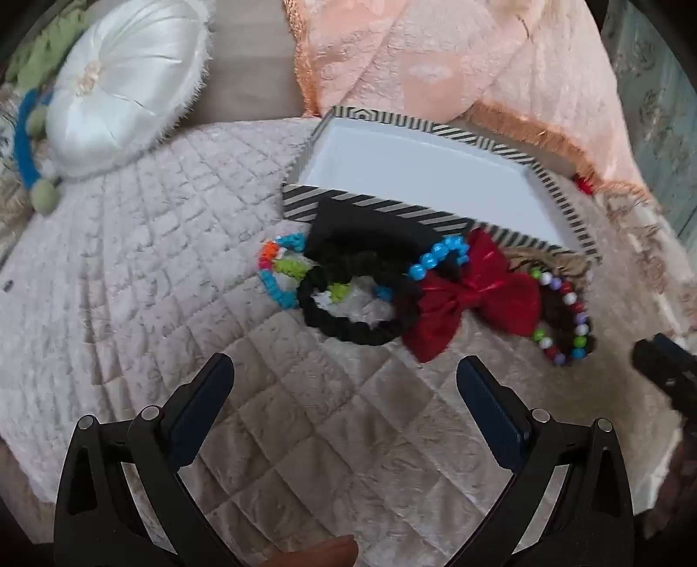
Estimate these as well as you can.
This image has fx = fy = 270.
Before I do anything, I need to know how wide the black scrunchie at column 340, row 270 is.
Approx. 67 mm
From where this photo was taken, how far away is the red bow?
Approx. 156 mm
What depth does the camera see the quilted cover at?
Approx. 169 mm
Say the depth of the black scrunchie at column 340, row 270.
Approx. 162 mm
